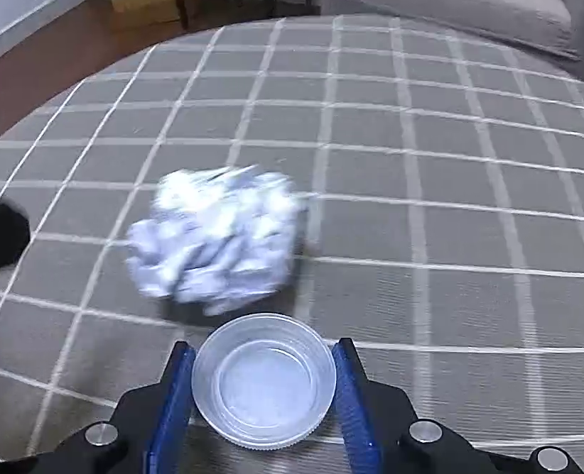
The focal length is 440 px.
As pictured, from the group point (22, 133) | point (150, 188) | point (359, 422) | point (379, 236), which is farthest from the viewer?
point (22, 133)

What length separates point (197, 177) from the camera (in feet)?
0.471

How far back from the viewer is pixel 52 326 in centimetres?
14.3

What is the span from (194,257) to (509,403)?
0.110m

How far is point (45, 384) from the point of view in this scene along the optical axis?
0.422 feet

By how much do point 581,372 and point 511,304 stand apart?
0.123ft

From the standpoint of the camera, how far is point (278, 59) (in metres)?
0.253

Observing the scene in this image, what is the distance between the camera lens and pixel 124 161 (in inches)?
7.83

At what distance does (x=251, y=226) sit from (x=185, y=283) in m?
0.026

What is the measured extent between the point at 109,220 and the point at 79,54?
1623mm

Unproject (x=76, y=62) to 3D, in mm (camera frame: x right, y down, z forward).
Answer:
(-804, -666, 1409)

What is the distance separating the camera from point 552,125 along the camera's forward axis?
0.688ft

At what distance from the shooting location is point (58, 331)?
142 millimetres

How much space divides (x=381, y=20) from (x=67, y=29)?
1.938 m

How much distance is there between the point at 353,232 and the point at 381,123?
72 mm

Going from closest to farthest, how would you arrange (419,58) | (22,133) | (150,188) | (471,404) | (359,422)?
(359,422)
(471,404)
(150,188)
(22,133)
(419,58)

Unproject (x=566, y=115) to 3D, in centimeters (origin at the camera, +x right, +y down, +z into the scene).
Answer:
(16.5, -7.2, 21.6)

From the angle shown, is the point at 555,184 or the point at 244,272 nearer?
the point at 244,272

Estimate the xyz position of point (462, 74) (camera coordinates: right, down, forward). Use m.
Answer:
(0.106, -0.099, 0.241)

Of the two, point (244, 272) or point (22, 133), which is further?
point (22, 133)

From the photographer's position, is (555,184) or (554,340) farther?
(555,184)

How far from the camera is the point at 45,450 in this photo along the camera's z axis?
0.371ft

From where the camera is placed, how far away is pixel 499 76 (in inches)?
9.48
